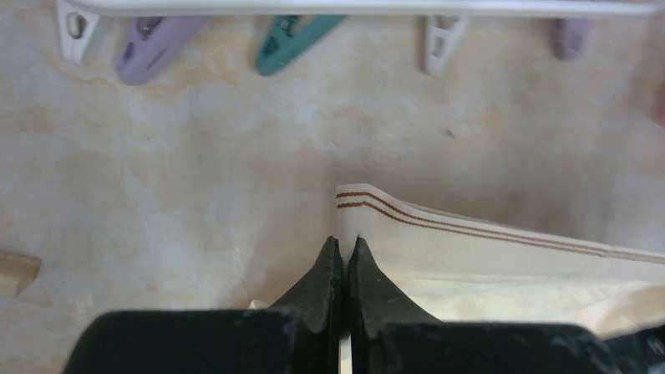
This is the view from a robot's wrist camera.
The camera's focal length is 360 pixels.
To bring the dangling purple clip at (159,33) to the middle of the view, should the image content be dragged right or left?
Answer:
right
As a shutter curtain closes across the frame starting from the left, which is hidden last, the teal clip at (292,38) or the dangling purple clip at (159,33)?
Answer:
the teal clip
